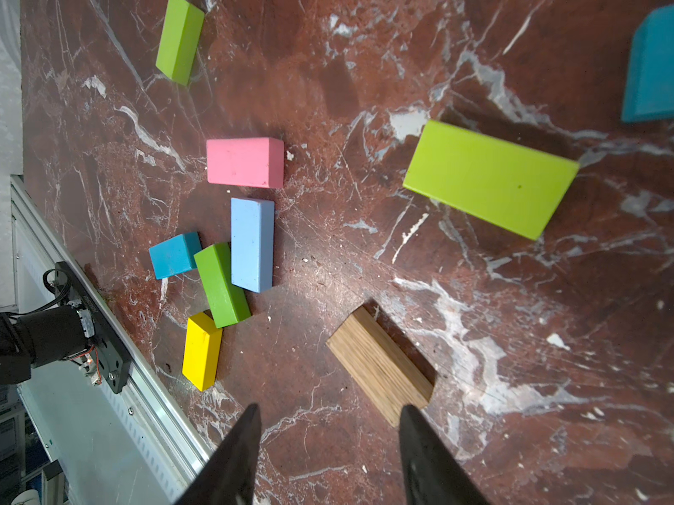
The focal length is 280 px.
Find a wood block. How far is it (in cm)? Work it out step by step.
Pixel: (378, 365)
Edges: (359, 385), (400, 349)
Size in pixels = √((400 - 359)² + (385 - 349)²) = 55 px
Real size ≈ 3.2 cm
Depth = focal length · real size / size in pixels = 280 · 3.2 / 55 = 16.3 cm
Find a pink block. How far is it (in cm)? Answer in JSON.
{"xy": [244, 162], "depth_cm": 19.0}
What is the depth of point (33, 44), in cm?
36.7
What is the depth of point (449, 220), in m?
0.144
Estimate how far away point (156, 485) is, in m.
0.366
